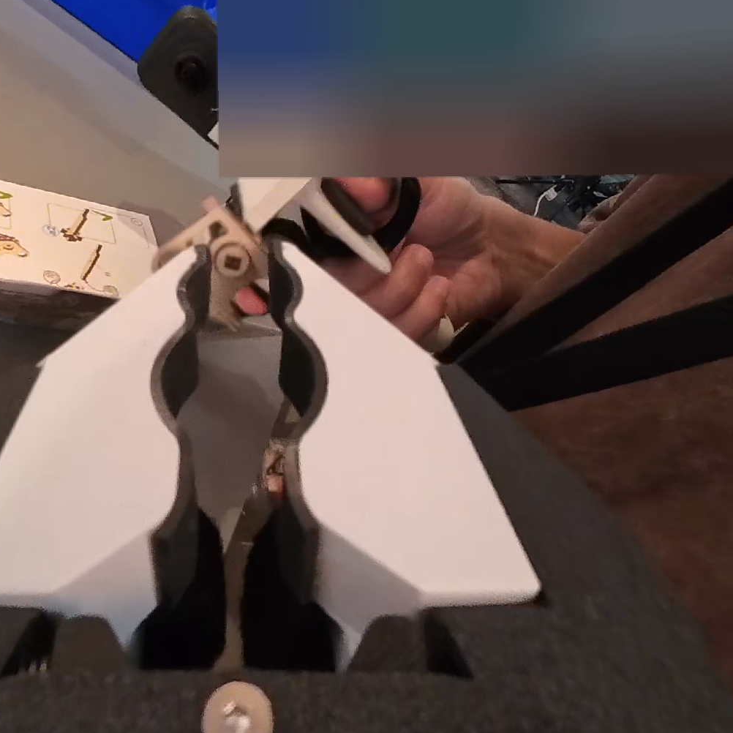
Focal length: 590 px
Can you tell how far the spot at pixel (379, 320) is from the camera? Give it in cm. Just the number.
11.0

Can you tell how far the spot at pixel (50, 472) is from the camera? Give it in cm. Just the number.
7.2

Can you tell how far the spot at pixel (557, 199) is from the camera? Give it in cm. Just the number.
342.9

